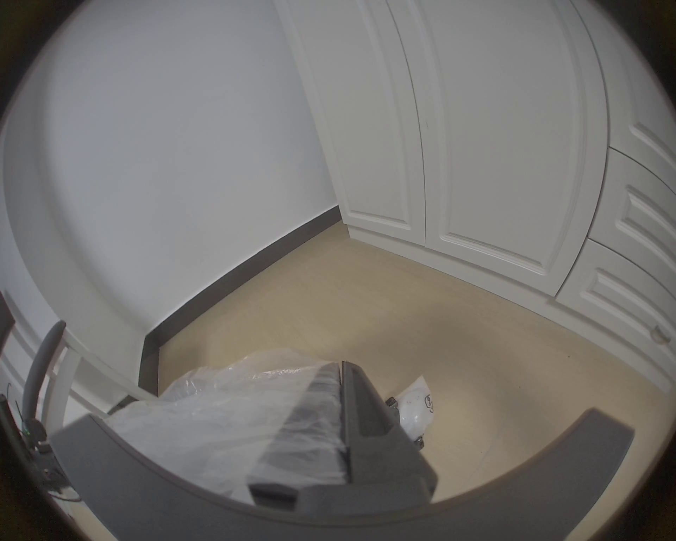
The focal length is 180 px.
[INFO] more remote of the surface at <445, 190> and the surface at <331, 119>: The surface at <331, 119>
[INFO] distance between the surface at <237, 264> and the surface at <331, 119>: 27.4 inches
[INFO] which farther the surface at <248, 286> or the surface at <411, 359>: The surface at <248, 286>
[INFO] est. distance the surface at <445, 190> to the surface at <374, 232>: 14.0 inches
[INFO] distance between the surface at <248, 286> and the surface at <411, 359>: 28.7 inches
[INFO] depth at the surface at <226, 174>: 23.3 inches
